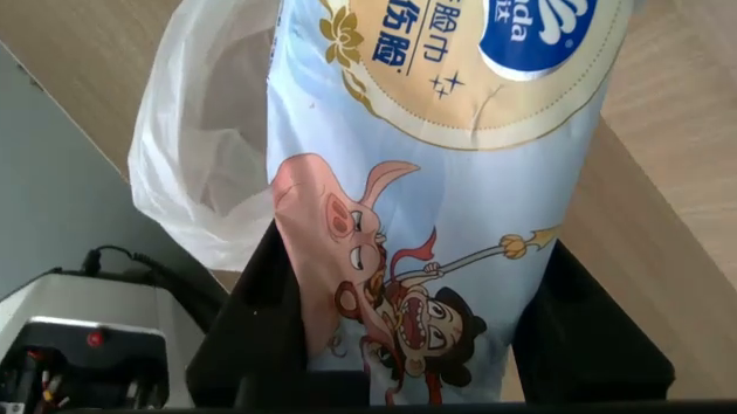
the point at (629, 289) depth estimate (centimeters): 50.6
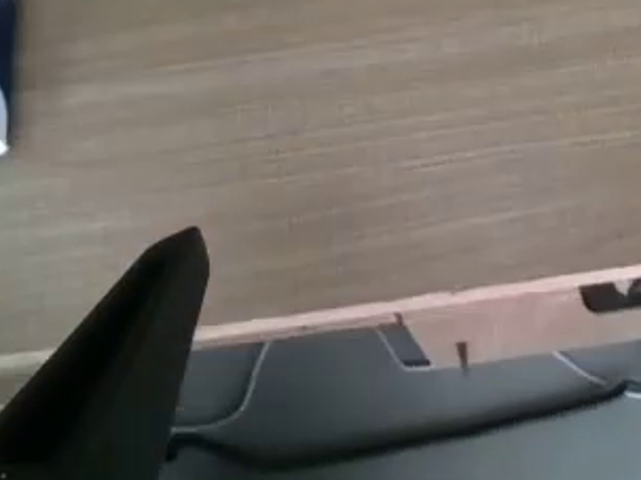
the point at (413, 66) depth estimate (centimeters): 34.7
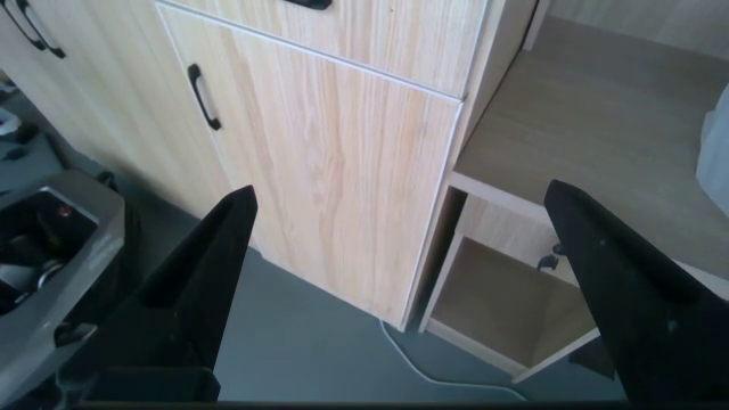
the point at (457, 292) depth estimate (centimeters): 101.4
